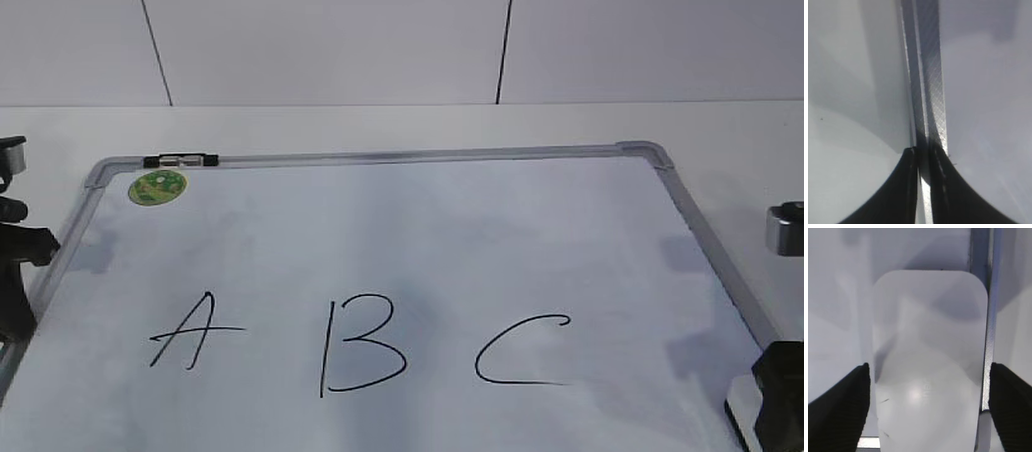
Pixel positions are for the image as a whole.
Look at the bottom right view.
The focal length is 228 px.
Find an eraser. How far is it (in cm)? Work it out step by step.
Location: (929, 358)
Edge pixels: (874, 361), (982, 361)
Size in the image = 982 - 874 = 108 px
Real size ≈ 6.3 cm
Depth = focal length × real size / size in the image = 228 × 6.3 / 108 = 13.3 cm
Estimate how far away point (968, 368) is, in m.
0.131
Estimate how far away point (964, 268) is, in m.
0.148
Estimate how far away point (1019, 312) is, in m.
0.161
